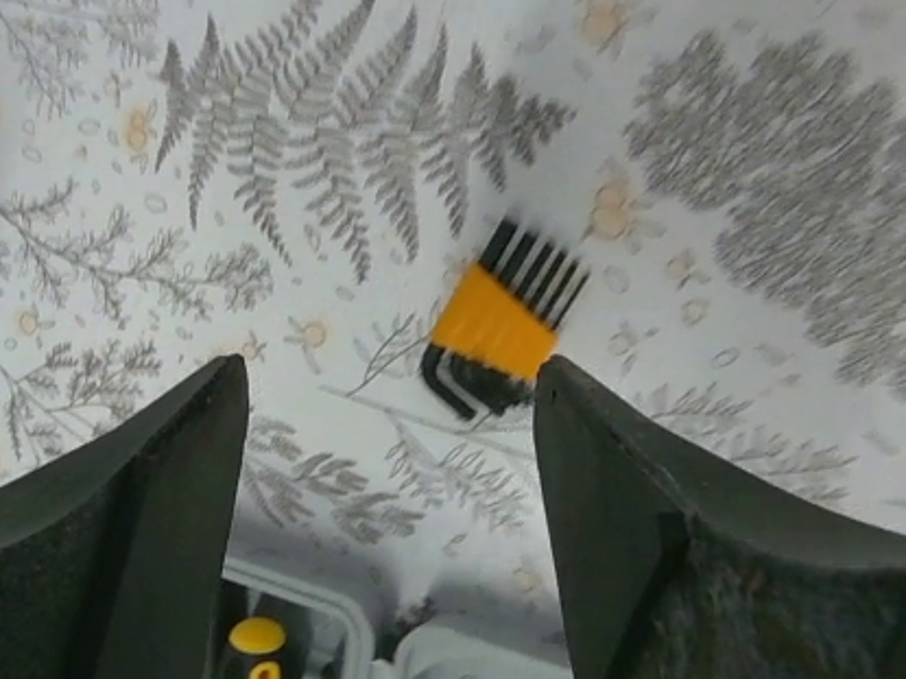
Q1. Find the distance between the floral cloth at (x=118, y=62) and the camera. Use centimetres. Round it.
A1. 33 cm

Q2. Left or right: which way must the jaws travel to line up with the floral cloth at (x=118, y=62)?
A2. left

